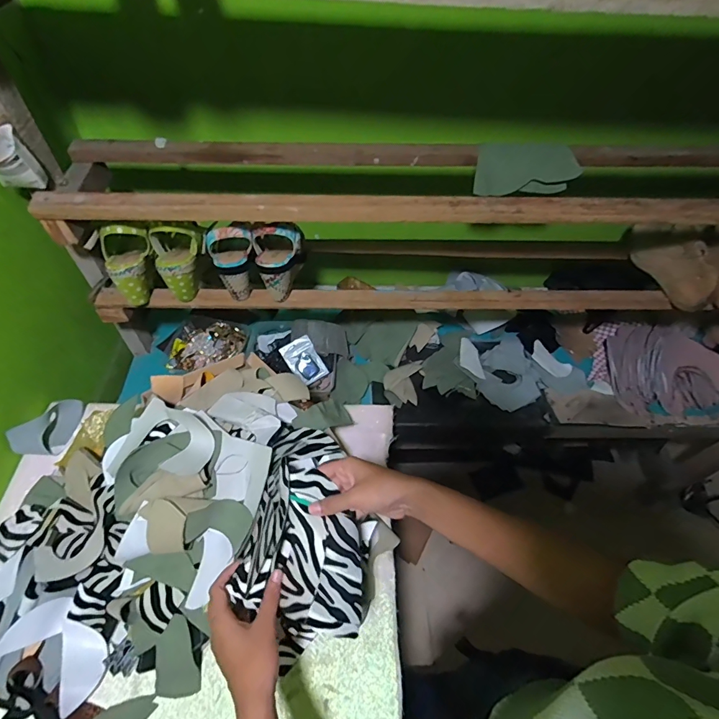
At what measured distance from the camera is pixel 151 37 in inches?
29.20

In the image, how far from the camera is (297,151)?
0.719 meters

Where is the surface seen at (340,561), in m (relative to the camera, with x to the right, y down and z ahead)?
(-0.020, 0.214, 0.441)

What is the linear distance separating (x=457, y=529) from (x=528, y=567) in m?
0.072

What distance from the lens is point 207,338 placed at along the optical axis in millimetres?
939

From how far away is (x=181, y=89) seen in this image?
0.815 m

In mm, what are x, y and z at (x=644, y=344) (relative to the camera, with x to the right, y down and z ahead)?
(692, -35, 1042)

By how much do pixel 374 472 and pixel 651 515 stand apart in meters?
1.497

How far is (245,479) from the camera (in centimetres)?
53.8

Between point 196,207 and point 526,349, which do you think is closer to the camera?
point 196,207

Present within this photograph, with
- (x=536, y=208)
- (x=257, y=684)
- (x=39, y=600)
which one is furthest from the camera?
(x=536, y=208)

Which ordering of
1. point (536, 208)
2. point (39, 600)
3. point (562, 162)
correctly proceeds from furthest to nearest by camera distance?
point (562, 162)
point (536, 208)
point (39, 600)

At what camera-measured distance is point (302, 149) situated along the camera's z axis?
2.364 ft

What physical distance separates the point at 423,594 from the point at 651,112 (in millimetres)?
1415

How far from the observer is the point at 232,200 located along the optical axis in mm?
626

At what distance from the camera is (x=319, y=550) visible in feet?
1.460

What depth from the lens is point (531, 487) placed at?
1553mm

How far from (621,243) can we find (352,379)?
0.653 m

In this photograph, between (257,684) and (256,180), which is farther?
(256,180)

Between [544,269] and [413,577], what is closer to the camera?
[544,269]

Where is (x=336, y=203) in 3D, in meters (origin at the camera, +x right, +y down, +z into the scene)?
(-0.035, -0.238, 0.639)

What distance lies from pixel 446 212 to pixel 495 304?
0.245 metres

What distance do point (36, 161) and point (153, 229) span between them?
7.07 inches
